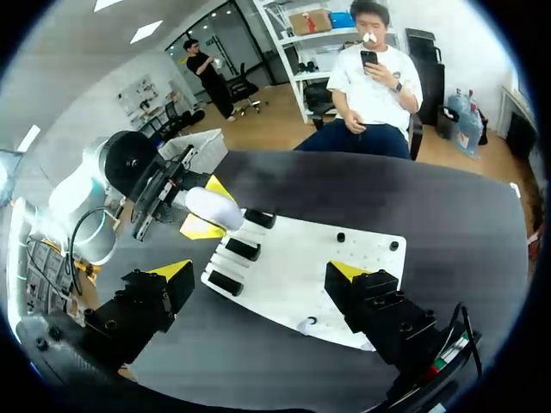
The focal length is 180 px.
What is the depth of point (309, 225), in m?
0.277
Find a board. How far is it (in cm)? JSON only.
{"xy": [284, 261], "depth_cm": 25.5}
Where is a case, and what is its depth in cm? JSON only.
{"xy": [213, 209], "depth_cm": 14.5}
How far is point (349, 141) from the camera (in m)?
0.720
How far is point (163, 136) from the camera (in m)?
2.973
